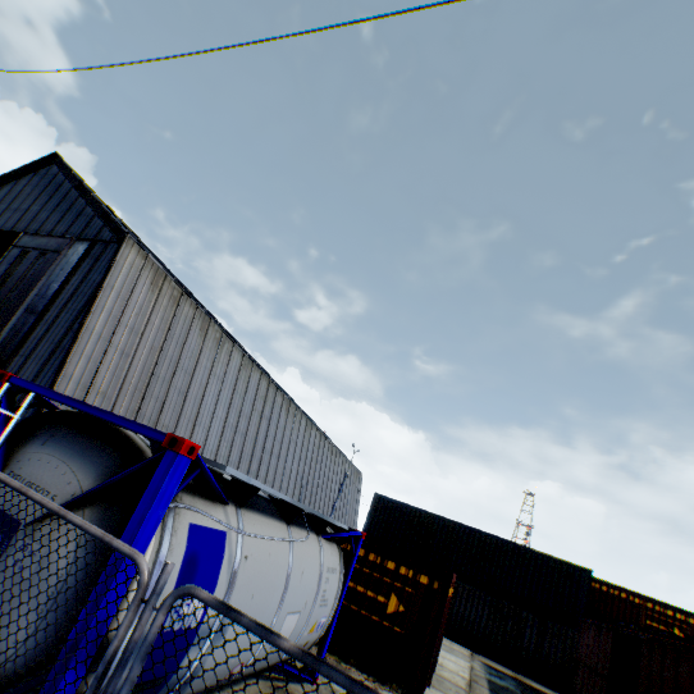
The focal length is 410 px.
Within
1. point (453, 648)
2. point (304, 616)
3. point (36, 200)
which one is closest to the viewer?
point (304, 616)

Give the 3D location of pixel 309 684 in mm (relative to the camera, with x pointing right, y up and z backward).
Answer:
(-758, -6651, -7663)

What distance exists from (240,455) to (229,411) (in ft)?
11.1

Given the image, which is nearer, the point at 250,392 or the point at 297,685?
the point at 297,685

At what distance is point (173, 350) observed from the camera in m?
21.7

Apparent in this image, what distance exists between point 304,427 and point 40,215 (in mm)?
25596

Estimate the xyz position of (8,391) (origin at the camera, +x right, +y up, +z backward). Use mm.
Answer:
(-3875, -507, -4424)

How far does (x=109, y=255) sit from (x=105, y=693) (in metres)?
20.6

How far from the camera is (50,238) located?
21.1 meters

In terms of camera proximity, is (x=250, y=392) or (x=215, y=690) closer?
(x=215, y=690)

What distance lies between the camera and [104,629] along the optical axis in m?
2.93

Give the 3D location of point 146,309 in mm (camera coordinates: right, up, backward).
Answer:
(-10018, 1846, -19929)

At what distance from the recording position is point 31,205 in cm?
2405

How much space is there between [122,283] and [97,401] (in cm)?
552

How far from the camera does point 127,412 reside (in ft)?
60.7

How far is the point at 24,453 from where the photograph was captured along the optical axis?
13.0ft

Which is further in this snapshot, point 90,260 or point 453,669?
point 90,260

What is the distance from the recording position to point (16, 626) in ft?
9.89

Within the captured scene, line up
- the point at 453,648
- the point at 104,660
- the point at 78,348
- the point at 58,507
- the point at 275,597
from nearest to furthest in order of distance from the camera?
the point at 104,660
the point at 58,507
the point at 275,597
the point at 78,348
the point at 453,648

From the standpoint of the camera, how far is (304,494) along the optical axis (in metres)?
38.2

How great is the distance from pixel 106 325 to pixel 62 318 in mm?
2183

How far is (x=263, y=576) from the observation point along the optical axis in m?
5.20

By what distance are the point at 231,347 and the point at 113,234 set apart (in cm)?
988
